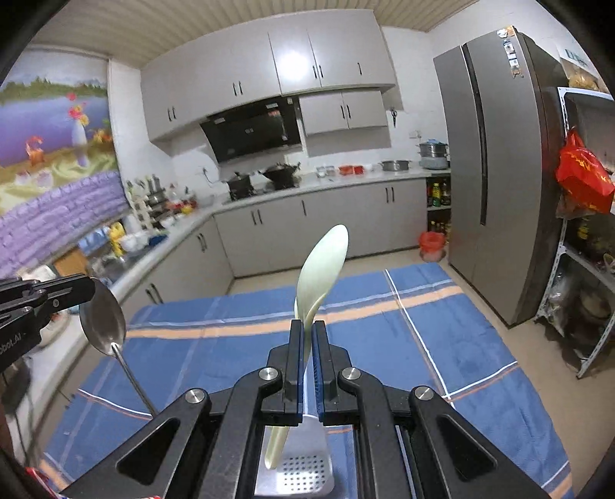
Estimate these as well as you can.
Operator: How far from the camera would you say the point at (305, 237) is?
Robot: Close to 7.0 ft.
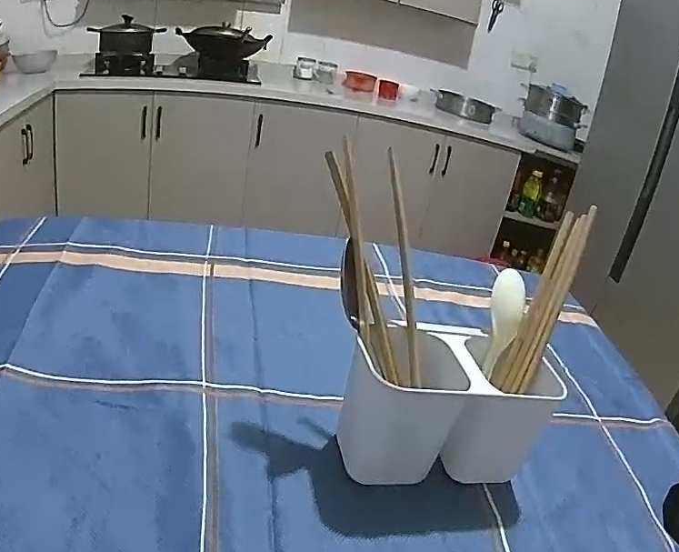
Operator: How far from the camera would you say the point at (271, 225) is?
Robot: Close to 7.9 ft.
